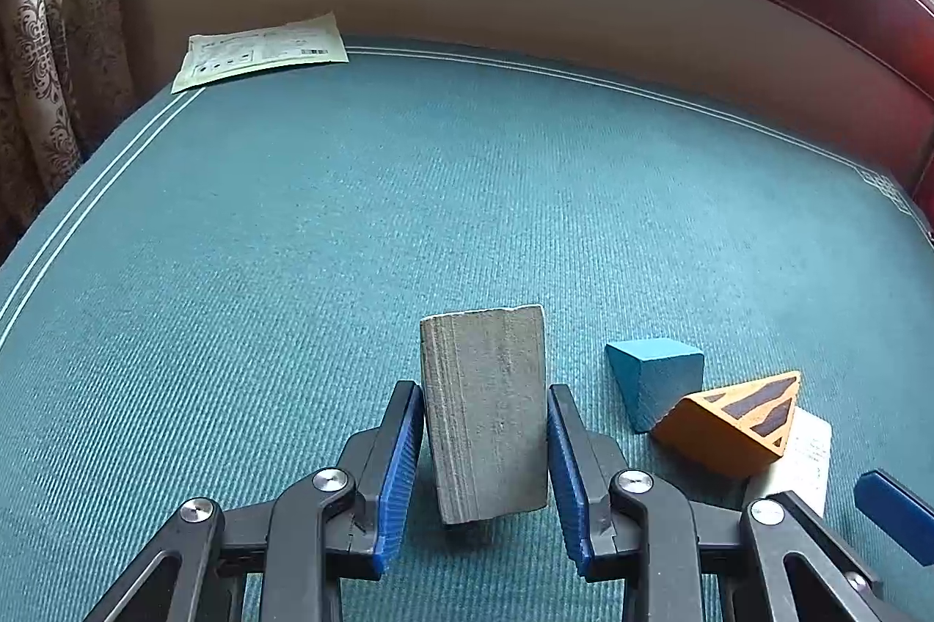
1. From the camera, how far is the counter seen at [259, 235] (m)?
It's about 0.186 m away.
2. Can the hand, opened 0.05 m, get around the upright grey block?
Yes.
